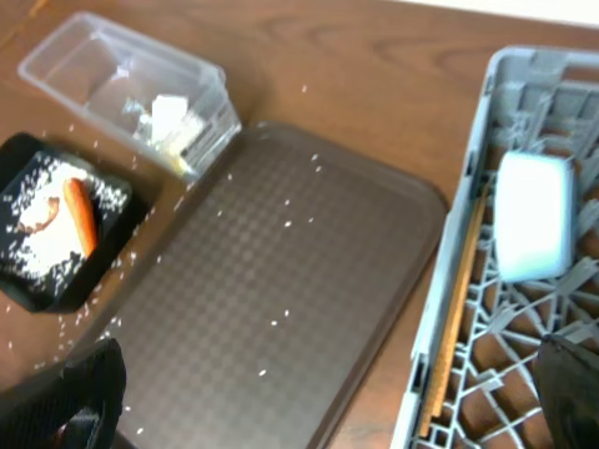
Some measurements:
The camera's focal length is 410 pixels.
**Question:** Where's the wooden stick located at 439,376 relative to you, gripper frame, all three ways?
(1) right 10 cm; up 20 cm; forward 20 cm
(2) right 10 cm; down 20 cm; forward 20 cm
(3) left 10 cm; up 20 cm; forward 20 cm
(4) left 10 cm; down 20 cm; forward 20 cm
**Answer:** 2

